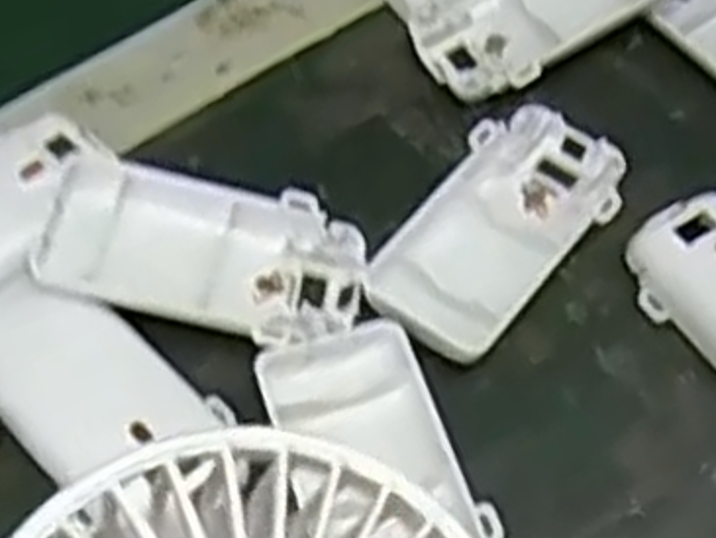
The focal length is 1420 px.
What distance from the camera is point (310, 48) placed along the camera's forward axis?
0.501 m

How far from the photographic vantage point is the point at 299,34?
1.665ft

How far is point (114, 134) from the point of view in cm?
48.1

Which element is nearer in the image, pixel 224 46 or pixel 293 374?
pixel 293 374

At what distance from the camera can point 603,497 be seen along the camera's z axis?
40.7 cm

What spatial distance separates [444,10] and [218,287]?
0.140m

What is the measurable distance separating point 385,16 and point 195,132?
85 mm

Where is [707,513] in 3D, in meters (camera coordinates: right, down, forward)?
(0.100, 0.070, 0.405)

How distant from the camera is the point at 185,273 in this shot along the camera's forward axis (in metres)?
0.437

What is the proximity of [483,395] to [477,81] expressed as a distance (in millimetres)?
122

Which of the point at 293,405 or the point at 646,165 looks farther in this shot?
the point at 646,165

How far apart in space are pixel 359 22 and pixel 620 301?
0.470 ft

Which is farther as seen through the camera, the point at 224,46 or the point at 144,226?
the point at 224,46

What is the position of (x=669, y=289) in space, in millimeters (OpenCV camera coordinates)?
(98, 6, 441)

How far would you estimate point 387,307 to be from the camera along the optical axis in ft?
1.410

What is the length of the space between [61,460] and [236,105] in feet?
0.462

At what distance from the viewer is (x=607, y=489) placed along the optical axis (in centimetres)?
40.8

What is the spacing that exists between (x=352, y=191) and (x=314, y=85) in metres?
0.046

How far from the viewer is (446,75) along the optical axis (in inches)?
19.68

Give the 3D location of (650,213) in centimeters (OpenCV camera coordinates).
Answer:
(9.6, -1.8, 46.4)

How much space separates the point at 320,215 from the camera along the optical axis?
0.446m
